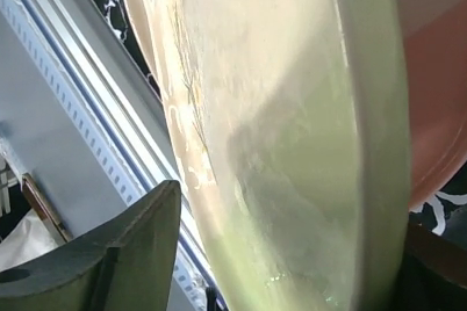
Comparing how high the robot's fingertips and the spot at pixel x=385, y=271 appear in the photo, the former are higher.
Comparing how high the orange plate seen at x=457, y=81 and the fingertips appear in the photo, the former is higher.
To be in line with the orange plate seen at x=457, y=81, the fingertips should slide 0.064 m to the right.
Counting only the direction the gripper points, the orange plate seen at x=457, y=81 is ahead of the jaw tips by 0.025 m.
